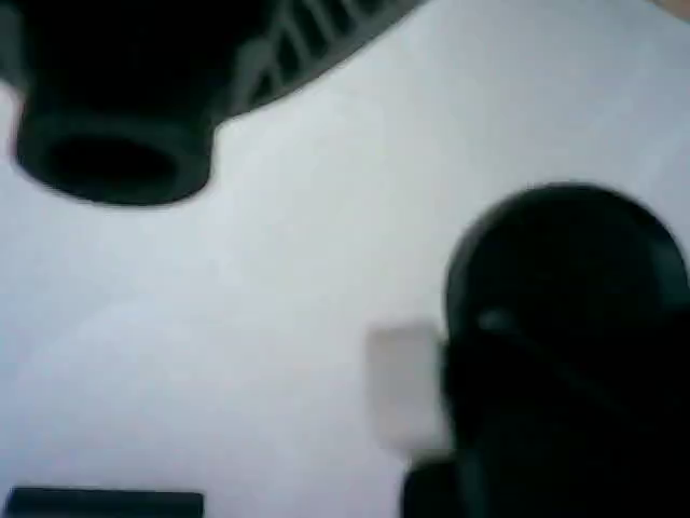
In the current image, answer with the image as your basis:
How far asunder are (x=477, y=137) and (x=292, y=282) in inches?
4.54

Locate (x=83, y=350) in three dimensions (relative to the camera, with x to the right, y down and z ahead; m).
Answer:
(-0.140, 0.047, 0.251)

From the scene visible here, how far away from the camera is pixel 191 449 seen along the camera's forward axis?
0.27 m

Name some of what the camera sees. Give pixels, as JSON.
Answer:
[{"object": "black sleeve", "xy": [114, 135]}]

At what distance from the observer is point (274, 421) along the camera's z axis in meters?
0.26

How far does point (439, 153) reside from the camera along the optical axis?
0.773 ft

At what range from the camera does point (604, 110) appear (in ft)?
0.77

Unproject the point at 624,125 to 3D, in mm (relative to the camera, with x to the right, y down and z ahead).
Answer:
(130, -65, 236)

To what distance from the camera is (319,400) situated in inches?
10.34

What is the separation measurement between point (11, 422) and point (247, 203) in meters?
0.17

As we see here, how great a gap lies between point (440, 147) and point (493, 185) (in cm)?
3.2

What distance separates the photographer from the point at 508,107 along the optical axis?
232 millimetres

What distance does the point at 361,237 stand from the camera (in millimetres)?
243

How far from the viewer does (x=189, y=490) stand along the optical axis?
0.27 metres

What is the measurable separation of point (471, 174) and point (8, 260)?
23.1 centimetres
